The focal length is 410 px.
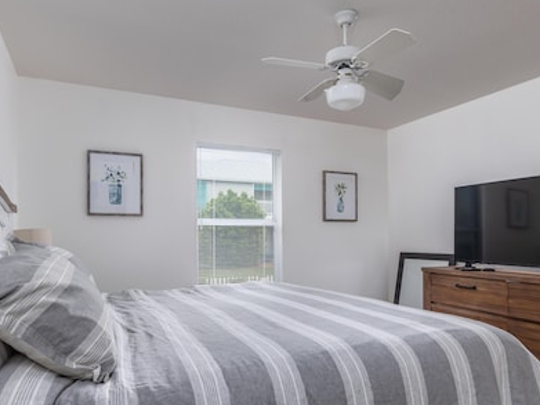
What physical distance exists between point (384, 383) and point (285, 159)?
10.4 feet

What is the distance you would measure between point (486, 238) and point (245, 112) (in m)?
2.42

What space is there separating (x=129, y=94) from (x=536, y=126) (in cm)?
334

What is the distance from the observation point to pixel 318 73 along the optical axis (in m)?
3.17

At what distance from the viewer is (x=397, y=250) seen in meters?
4.61

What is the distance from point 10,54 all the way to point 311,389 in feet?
9.70

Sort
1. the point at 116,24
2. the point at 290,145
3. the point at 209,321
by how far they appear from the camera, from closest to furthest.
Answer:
1. the point at 209,321
2. the point at 116,24
3. the point at 290,145

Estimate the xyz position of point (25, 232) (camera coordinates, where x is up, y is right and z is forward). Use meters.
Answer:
(-0.19, -1.50, 2.53)

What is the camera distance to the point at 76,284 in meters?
1.19

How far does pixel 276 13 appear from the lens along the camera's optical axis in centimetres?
238

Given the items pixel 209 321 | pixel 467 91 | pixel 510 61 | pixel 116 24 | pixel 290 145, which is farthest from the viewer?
pixel 290 145

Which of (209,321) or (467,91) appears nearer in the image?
(209,321)

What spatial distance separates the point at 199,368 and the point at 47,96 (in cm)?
300

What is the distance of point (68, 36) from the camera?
8.67ft

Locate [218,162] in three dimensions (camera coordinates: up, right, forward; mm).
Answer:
(378, -494, 4041)

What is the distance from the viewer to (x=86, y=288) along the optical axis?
4.12 ft

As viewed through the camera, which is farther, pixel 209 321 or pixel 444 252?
pixel 444 252

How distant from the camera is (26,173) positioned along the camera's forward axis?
3270 millimetres

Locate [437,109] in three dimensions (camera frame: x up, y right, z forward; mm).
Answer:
(892, 1633, 4116)

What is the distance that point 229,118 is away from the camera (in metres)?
4.02

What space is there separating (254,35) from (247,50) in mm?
214

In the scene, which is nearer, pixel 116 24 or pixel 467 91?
pixel 116 24

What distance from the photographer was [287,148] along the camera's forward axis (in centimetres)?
428
